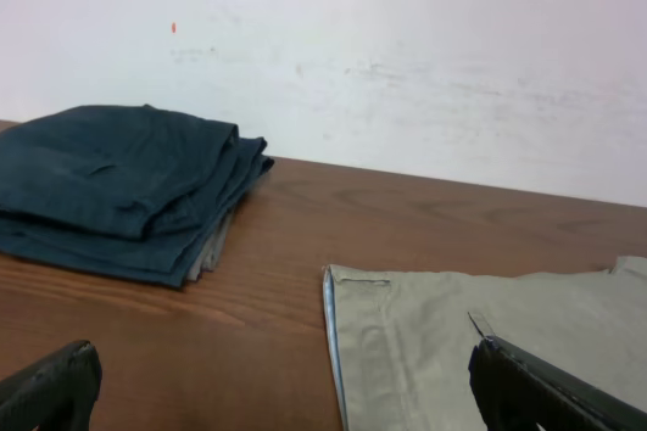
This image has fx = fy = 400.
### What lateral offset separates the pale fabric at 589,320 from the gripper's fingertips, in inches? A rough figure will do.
To line the gripper up with the pale fabric at 589,320, it needs to move 10 in to the right.

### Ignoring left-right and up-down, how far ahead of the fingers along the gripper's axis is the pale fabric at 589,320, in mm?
Along where the gripper points, the separation between its tips and the pale fabric at 589,320 is 195 mm.

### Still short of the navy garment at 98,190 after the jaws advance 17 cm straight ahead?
yes

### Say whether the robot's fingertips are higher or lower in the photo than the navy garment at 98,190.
The robot's fingertips are lower in the photo.

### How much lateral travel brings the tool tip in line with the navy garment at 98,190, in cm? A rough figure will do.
Seen from the wrist camera, the navy garment at 98,190 is offset from the fingertips by 17 cm to the left.

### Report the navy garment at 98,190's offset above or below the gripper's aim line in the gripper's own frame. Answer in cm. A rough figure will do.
The up/down move of the end effector in its own frame that lines it up with the navy garment at 98,190 is 6 cm down.

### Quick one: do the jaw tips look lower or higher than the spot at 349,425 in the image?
In the image, the jaw tips appear higher than the spot at 349,425.

